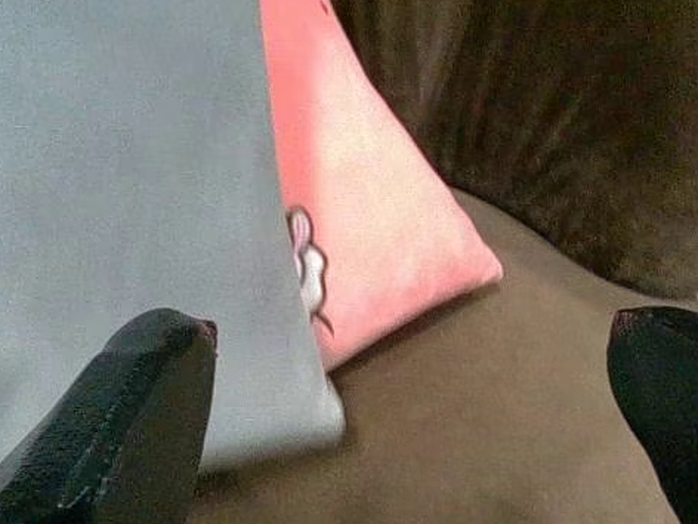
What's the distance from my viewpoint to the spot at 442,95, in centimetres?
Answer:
~56.1cm
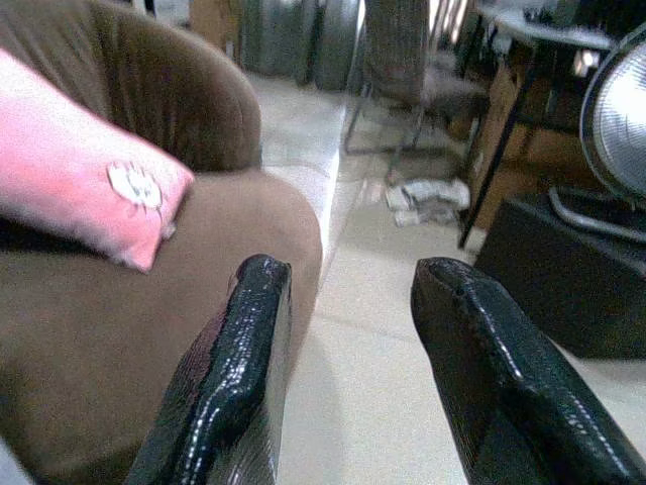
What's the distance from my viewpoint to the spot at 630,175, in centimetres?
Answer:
~97.1cm
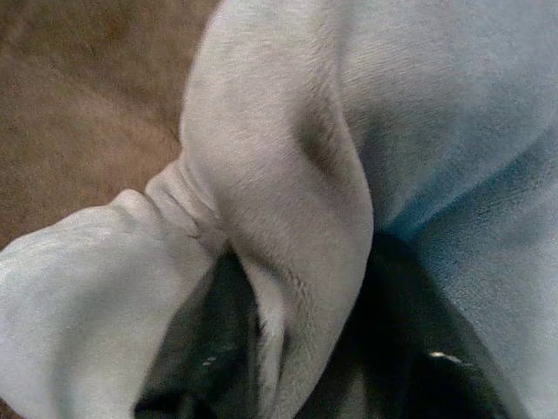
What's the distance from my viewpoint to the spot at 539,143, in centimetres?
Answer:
~7.8cm
